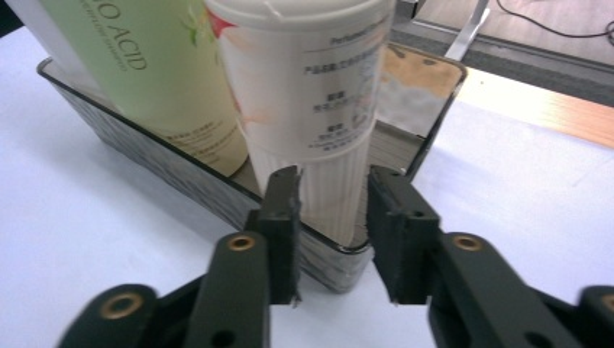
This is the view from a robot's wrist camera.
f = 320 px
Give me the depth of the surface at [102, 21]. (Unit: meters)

0.134 meters

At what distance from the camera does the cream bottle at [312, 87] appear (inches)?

3.9 inches

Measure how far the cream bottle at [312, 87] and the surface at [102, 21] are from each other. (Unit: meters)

0.103 meters

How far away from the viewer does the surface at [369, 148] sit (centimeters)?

26.3 centimeters

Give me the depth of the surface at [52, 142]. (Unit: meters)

0.285 meters

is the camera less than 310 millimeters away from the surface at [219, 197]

yes

